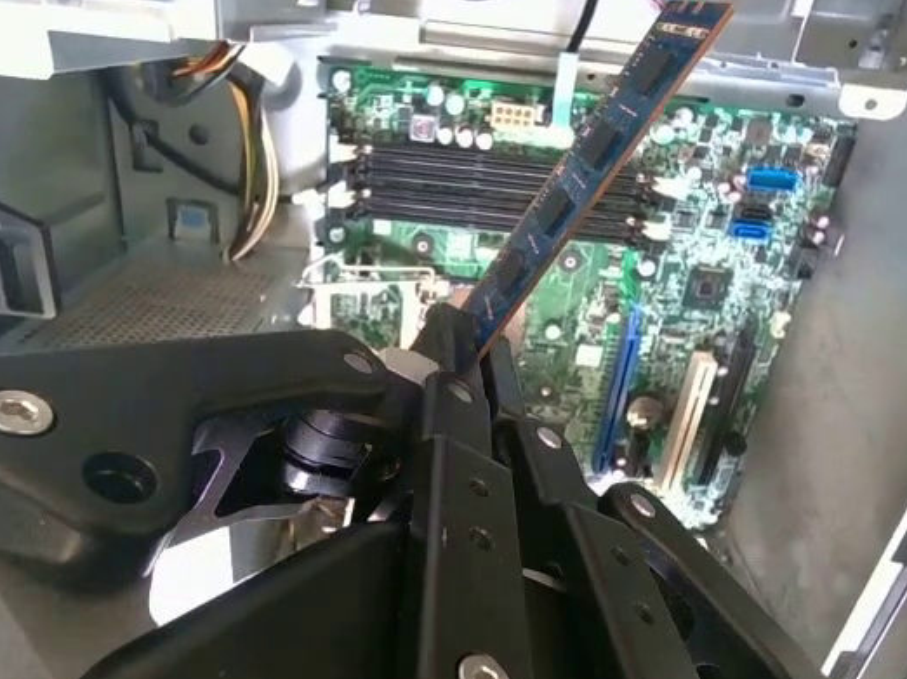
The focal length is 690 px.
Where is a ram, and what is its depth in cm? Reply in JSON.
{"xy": [581, 153], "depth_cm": 14.7}
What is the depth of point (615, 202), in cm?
32.7
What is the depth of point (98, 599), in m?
0.07
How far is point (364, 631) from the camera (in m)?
0.07
